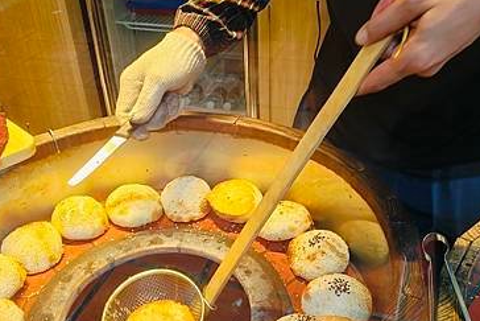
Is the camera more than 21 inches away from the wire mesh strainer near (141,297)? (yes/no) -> Yes
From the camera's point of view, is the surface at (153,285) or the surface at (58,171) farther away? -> The surface at (58,171)
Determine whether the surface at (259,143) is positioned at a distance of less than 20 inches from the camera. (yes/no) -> No
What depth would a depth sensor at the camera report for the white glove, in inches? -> 34.1 inches
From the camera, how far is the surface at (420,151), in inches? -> 34.7 inches
